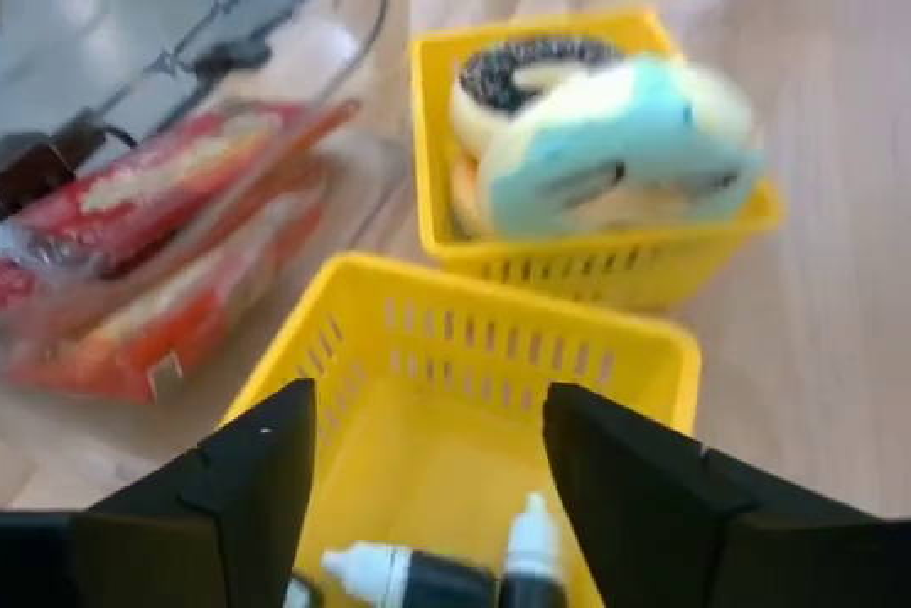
Prompt: Tell me whether the hand should shift up or down, as the wrist camera sees it, to point at the small bottle at (397, 576).
Response: Down.

Prompt: Give the vertical distance between the gripper's pointing direction and the chocolate-iced doughnut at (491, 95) in the hand-mounted camera view. (Unit: centimetres)
Response: 5.9 cm up.

Prompt: Is the chocolate-iced doughnut on the gripper's right or left side?
Response: Right.

Prompt: Which way is the small bottle at (397, 576) from the fingertips, left or right, and how far? (Unit: centimetres)
Response: 0.5 cm to the left.

Prompt: If we only count the gripper's forward direction, how far is the small bottle at (397, 576) from the fingertips? (Unit: centimetres)
Response: Roughly 1.7 cm.

Prompt: How far forward until the jaws are level with the chocolate-iced doughnut? (Unit: centimetres)
Response: Roughly 13.2 cm.

